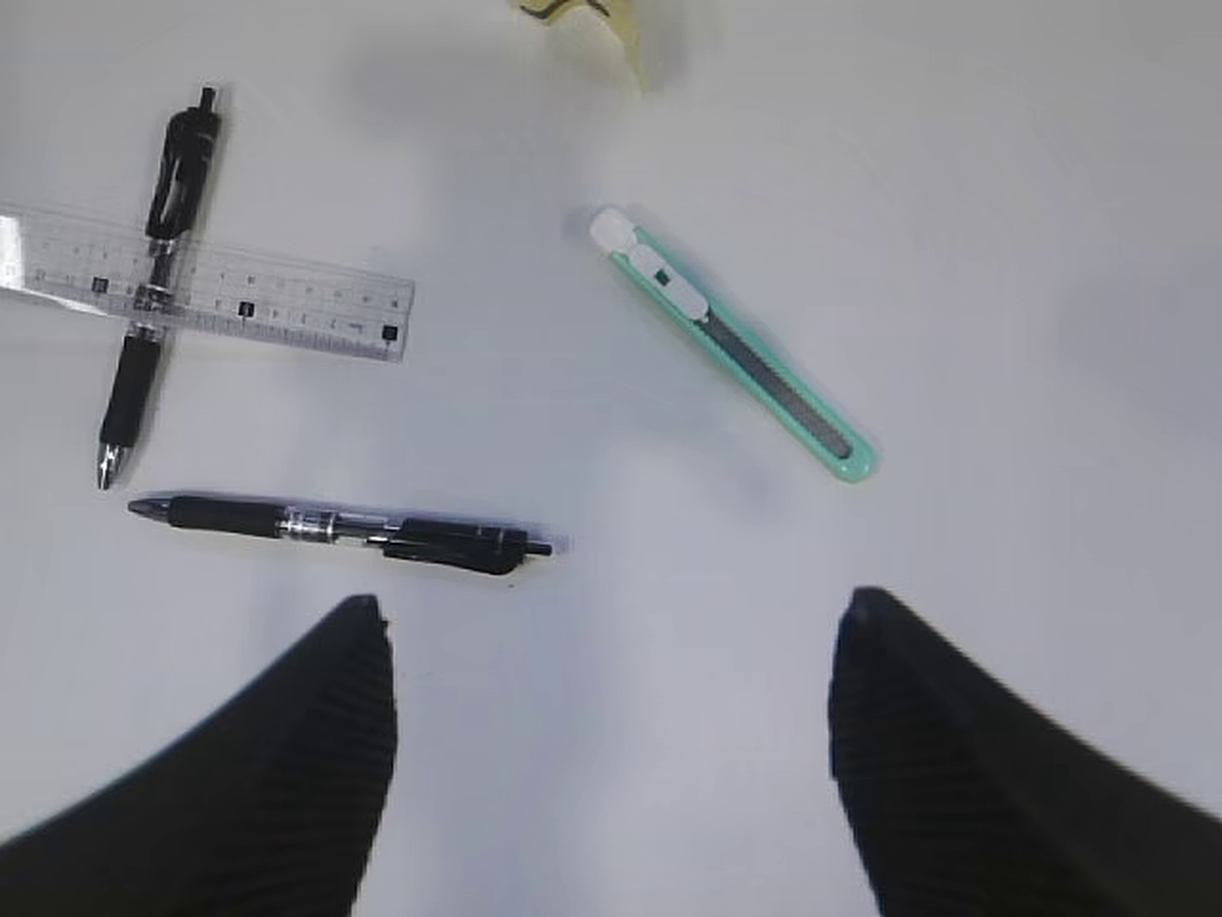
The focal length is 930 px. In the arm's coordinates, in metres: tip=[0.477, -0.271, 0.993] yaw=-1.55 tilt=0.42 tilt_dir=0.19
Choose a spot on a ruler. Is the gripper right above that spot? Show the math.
Ruler: pixel (62, 258)
Spot straight below the gripper: (638, 489)
Error right in the image ≈ -0.208 m
Error up in the image ≈ 0.083 m
Image right, in the arm's axes = (cos(yaw), sin(yaw)) = (cos(-1.55), sin(-1.55)) = (0.021, -1.000)
Image up, in the arm's axes = (-sin(yaw), cos(yaw)) = (1.000, 0.021)
Move = error right × image right + error up × image up = -0.208 × (0.021, -1.000) + 0.083 × (1.000, 0.021) = (0.079, 0.210) m
Goal = tip + move = (0.477, -0.271) + (0.079, 0.210) = (0.556, -0.061) m
Distance to move = √(0.079² + 0.210²) = 0.224 m
Lined up (within 0.02 m)? 0.224 ≥ 0.02, so no
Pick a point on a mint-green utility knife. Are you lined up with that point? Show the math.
Mint-green utility knife: pixel (634, 249)
Spot straight below the gripper: (638, 489)
Error right in the image ≈ 0.000 m
Error up in the image ≈ 0.083 m
Image right, in the arm's axes = (cos(yaw), sin(yaw)) = (cos(-1.55), sin(-1.55)) = (0.021, -1.000)
Image up, in the arm's axes = (-sin(yaw), cos(yaw)) = (1.000, 0.021)
Move = error right × image right + error up × image up = 0.000 × (0.021, -1.000) + 0.083 × (1.000, 0.021) = (0.083, 0.002) m
Goal = tip + move = (0.477, -0.271) + (0.083, 0.002) = (0.560, -0.269) m
Distance to move = √(0.083² + 0.002²) = 0.083 m
Lined up (within 0.02 m)? 0.083 ≥ 0.02, so no
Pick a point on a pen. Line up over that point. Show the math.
Pen: pixel (485, 549)
Spot straight below the gripper: (638, 489)
Error right in the image ≈ -0.051 m
Error up in the image ≈ -0.019 m
Image right, in the arm's axes = (cos(yaw), sin(yaw)) = (cos(-1.55), sin(-1.55)) = (0.021, -1.000)
Image up, in the arm's axes = (-sin(yaw), cos(yaw)) = (1.000, 0.021)
Move = error right × image right + error up × image up = -0.051 × (0.021, -1.000) + (-0.019) × (1.000, 0.021) = (-0.020, 0.051) m
Goal = tip + move = (0.477, -0.271) + (-0.020, 0.051) = (0.457, -0.220) m
Distance to move = √((-0.020)² + 0.051²) = 0.055 m
Already lined up (within 0.02 m)? 0.055 ≥ 0.02, so no
